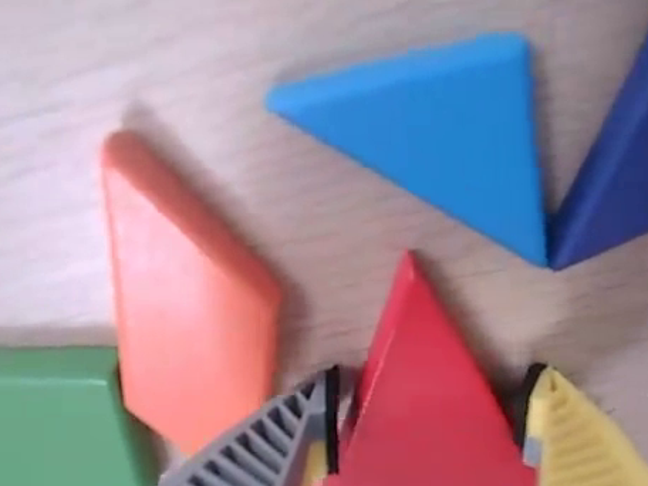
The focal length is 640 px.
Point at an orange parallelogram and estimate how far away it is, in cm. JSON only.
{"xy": [188, 306], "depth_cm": 9.9}
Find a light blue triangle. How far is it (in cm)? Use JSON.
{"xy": [435, 125], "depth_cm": 8.4}
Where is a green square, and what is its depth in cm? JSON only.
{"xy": [23, 424], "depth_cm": 11.1}
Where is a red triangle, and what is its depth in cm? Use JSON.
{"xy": [421, 476], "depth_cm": 12.5}
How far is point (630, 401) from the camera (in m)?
0.125
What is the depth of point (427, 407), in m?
0.114
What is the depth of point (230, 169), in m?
0.093
